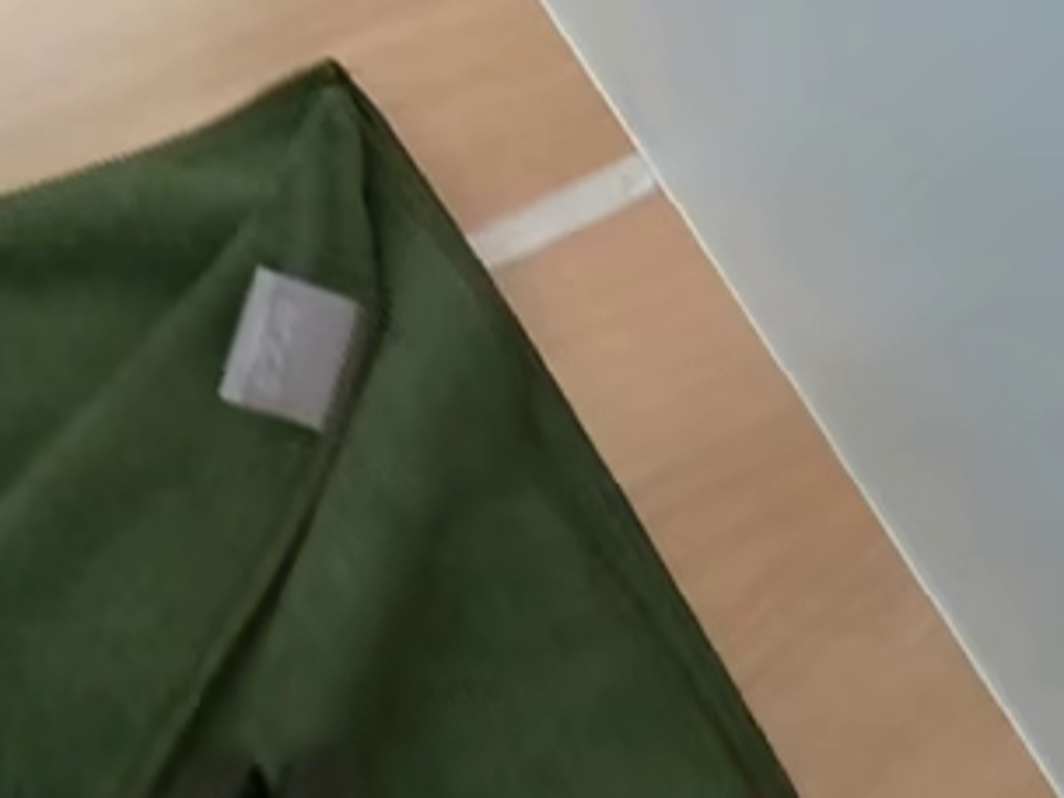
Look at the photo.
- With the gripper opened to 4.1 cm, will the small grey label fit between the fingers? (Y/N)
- Y
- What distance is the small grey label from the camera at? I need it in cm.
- 32.7 cm
